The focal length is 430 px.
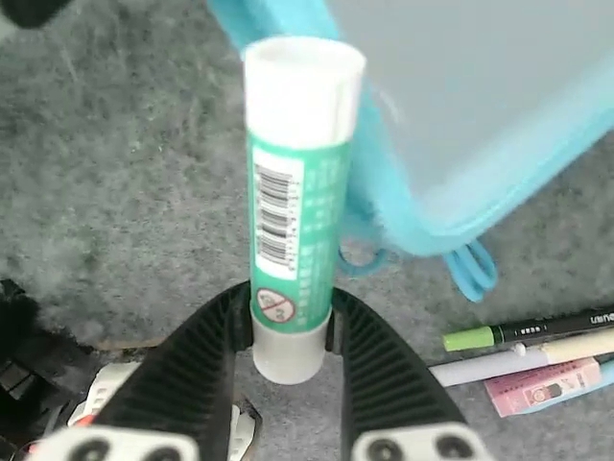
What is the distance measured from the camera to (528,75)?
0.181 metres

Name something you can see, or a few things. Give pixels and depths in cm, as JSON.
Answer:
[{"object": "glue stick", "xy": [293, 172], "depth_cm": 8.5}]

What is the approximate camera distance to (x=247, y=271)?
0.229 metres

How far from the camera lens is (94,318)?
0.800 ft

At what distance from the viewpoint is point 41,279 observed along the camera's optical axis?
0.762ft

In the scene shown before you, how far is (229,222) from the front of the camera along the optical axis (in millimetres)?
216

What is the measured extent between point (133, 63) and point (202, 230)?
81 mm

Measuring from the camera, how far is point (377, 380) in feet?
0.306

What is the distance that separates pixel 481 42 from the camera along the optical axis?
0.177 metres

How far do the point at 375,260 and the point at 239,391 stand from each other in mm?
121

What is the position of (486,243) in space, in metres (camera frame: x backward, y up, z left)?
(-0.222, -0.006, -0.087)

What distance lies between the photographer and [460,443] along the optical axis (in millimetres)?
77

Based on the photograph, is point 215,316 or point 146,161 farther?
point 146,161

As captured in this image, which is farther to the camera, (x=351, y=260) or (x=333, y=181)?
(x=351, y=260)

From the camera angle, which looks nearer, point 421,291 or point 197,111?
point 197,111

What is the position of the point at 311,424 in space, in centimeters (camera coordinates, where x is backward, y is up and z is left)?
(-27.8, -12.4, 0.3)

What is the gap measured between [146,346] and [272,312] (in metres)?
0.173

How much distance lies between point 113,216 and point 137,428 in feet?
0.529
